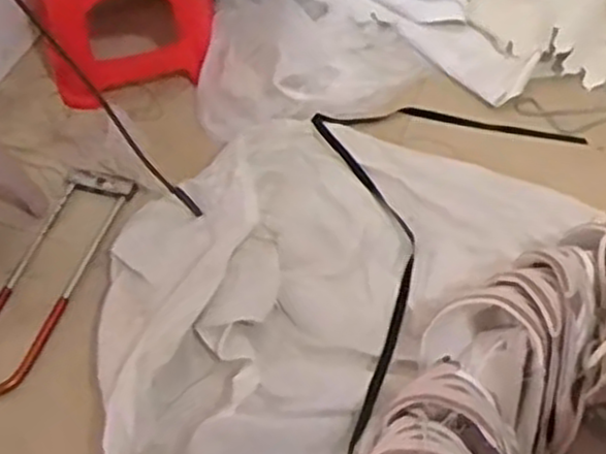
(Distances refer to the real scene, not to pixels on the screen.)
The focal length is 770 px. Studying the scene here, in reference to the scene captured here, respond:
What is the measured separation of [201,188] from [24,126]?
0.399 m

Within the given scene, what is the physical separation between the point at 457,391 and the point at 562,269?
201 millimetres

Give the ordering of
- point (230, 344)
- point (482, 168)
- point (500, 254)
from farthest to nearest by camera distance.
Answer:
1. point (482, 168)
2. point (500, 254)
3. point (230, 344)

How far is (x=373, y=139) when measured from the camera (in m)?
1.300

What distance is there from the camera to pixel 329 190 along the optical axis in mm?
1208

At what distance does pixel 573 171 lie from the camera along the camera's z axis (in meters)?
1.231

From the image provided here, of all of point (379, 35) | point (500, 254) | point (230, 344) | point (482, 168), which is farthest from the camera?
point (379, 35)

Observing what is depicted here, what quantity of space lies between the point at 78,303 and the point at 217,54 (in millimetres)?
545

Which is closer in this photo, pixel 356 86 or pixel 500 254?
pixel 500 254

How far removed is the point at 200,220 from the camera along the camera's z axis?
1.179 meters

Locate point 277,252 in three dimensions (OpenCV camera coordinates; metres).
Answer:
(-0.037, 0.036, 1.099)

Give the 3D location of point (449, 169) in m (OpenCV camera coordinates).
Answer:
(0.238, -0.093, 1.252)

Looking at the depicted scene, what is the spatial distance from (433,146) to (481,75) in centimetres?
17.0

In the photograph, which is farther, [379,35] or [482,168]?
[379,35]

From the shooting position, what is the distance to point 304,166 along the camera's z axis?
124.1cm

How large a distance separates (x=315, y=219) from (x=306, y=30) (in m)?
0.401

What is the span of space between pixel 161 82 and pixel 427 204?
1.779 ft

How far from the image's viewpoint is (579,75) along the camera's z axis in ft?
4.481

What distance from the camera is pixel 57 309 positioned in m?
1.095

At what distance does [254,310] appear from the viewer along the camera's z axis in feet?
3.379

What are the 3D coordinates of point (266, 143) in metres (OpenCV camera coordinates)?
(-0.058, -0.134, 1.243)

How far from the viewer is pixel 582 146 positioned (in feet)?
4.189

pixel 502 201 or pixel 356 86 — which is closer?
pixel 502 201
